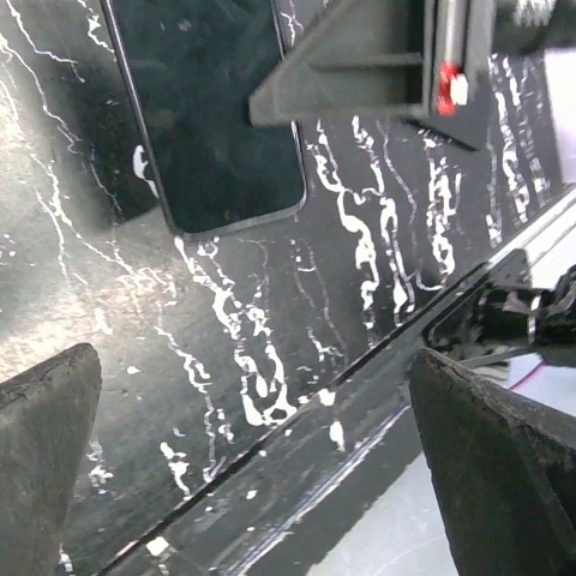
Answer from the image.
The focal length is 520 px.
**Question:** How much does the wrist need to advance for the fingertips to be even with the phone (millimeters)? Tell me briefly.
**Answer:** Still 146 mm.

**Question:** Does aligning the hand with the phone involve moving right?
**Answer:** no

